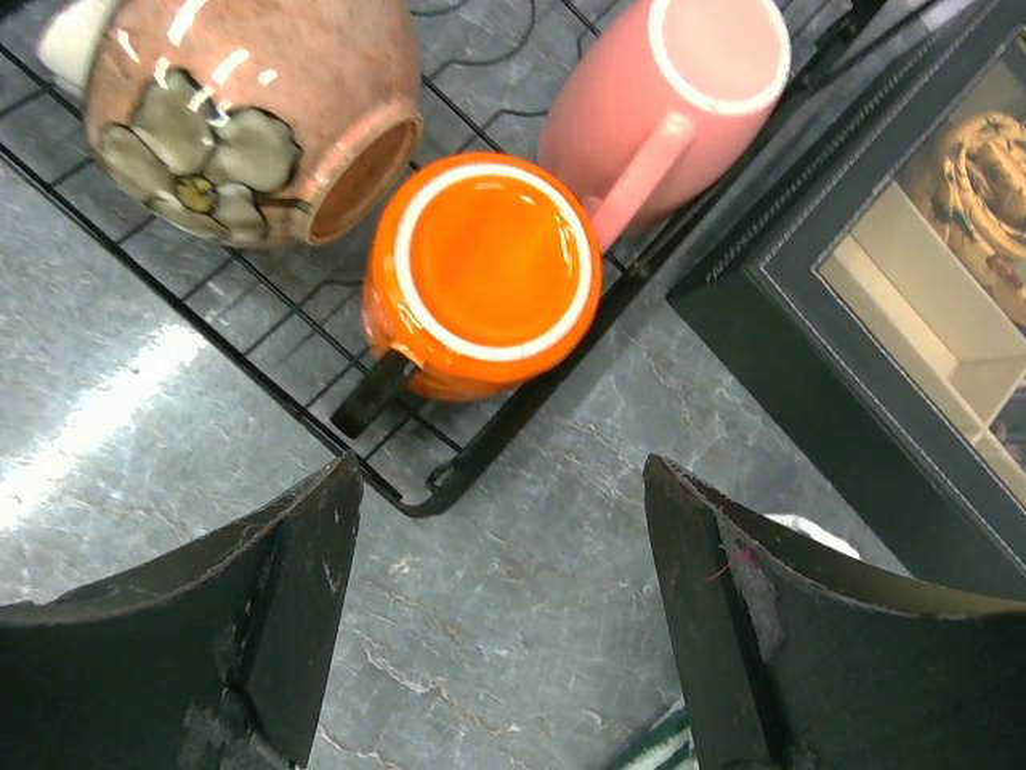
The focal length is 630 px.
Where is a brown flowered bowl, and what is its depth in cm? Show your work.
Position in the image: (258, 121)
Edge pixels: (85, 123), (420, 123)
Size in the image = 420 − 85 = 335 px
Real size ≈ 10.9 cm
Distance = focal length × real size ÷ size in the image = 630 × 10.9 ÷ 335 = 20.5 cm
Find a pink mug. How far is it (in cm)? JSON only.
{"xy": [678, 87], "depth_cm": 22.1}
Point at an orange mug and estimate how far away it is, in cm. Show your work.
Position in the image: (483, 287)
Edge pixels: (366, 280), (584, 332)
Size in the image = √((584 − 366)² + (332 − 280)²) = 224 px
Real size ≈ 7.9 cm
Distance = focal length × real size ÷ size in the image = 630 × 7.9 ÷ 224 = 22.2 cm
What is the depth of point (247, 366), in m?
0.29
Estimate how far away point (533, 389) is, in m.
0.28
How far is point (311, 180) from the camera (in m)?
0.21
